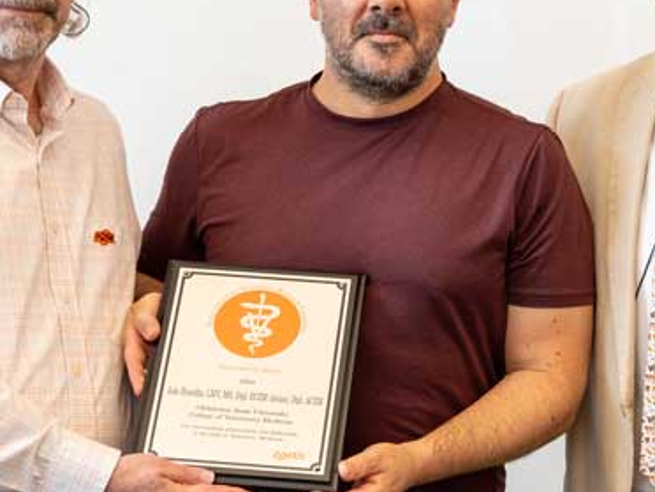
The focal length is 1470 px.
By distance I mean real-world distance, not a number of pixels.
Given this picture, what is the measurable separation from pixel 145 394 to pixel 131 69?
3.42 feet

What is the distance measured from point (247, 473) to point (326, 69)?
714 millimetres

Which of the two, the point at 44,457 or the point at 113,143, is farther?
the point at 113,143

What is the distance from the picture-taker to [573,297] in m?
2.27

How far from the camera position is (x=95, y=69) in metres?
3.00

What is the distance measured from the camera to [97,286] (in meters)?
2.19

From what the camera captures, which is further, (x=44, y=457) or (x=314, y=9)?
(x=314, y=9)

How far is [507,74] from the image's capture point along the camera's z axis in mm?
2979

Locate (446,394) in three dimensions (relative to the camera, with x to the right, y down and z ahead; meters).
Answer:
(0.18, 0.23, 2.27)

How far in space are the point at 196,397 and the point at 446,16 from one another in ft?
2.41

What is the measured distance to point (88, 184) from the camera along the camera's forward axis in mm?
2247

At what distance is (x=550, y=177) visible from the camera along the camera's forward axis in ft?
7.51

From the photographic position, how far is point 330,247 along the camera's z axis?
2.27 metres

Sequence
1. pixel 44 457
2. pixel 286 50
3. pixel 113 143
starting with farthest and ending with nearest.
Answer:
pixel 286 50 → pixel 113 143 → pixel 44 457

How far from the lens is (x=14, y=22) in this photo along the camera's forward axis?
83.9 inches

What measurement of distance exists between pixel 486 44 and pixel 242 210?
85cm

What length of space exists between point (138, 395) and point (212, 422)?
115 mm

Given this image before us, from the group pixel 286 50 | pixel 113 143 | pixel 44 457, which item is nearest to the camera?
pixel 44 457

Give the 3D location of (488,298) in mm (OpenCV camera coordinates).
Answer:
(250, 82, 2274)

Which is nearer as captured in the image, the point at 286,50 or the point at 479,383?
the point at 479,383

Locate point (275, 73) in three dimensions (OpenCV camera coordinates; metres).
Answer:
(-0.10, -0.35, 2.99)

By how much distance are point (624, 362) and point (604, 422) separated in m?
0.11

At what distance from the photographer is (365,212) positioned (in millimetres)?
2272
